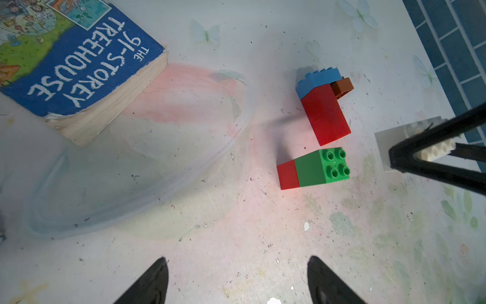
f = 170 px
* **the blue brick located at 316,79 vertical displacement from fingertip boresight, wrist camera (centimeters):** 7.7 up
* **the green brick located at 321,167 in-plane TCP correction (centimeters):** 8.2 to the right / 0.9 up
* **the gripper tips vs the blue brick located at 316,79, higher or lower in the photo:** lower
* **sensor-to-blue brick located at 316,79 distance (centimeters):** 25.0
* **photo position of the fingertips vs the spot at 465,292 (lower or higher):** higher
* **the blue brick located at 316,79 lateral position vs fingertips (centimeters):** 11.6 to the right
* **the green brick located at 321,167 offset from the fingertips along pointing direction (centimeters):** 8.5
